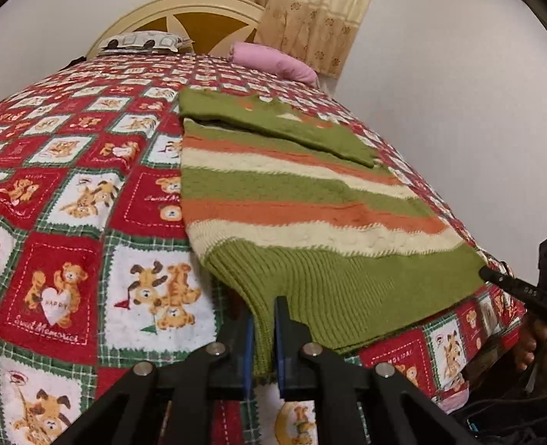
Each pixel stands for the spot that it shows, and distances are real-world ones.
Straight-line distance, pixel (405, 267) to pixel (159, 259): 239 millimetres.
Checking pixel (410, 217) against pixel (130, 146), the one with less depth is pixel (130, 146).
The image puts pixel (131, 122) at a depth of 302 millimetres.
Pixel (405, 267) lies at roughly 228 millimetres from the camera.
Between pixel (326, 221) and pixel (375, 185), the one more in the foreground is pixel (326, 221).
